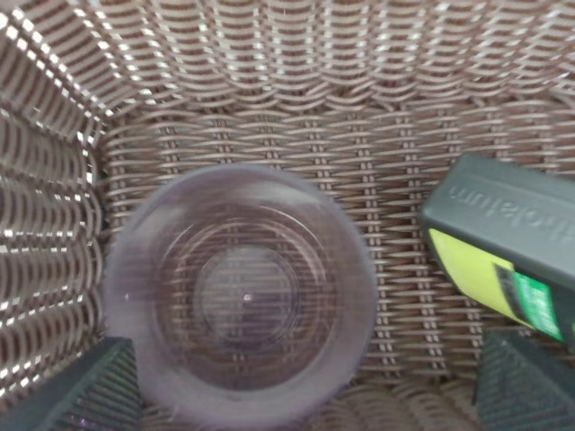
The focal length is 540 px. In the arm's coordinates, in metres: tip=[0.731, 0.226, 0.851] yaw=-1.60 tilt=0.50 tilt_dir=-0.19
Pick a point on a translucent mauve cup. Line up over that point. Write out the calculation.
Translucent mauve cup: at (238, 293)
Spot straight below the gripper: (276, 312)
Offset right in the image ≈ -0.016 m
Offset up in the image ≈ 0.008 m
Image right, in the arm's axes = (cos(yaw), sin(yaw)) = (cos(-1.60), sin(-1.60)) = (-0.029, -1.000)
Image up, in the arm's axes = (-sin(yaw), cos(yaw)) = (1.000, -0.029)
Move = offset right × image right + offset up × image up = -0.016 × (-0.029, -1.000) + 0.008 × (1.000, -0.029) = (0.008, 0.016) m
Target = tip + move = (0.731, 0.226) + (0.008, 0.016) = (0.739, 0.242) m
Distance to move = √(0.008² + 0.016²) = 0.018 m
Lined up already (within 0.02 m)? 0.018 < 0.02, so yes
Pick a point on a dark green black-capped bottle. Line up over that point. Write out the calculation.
Dark green black-capped bottle: at (499, 248)
Spot straight below the gripper: (276, 312)
Offset right in the image ≈ 0.073 m
Offset up in the image ≈ 0.024 m
Image right, in the arm's axes = (cos(yaw), sin(yaw)) = (cos(-1.60), sin(-1.60)) = (-0.029, -1.000)
Image up, in the arm's axes = (-sin(yaw), cos(yaw)) = (1.000, -0.029)
Move = offset right × image right + offset up × image up = 0.073 × (-0.029, -1.000) + 0.024 × (1.000, -0.029) = (0.022, -0.074) m
Target = tip + move = (0.731, 0.226) + (0.022, -0.074) = (0.753, 0.152) m
Distance to move = √(0.022² + (-0.074)²) = 0.077 m
Lined up already (within 0.02 m)? 0.077 ≥ 0.02, so no
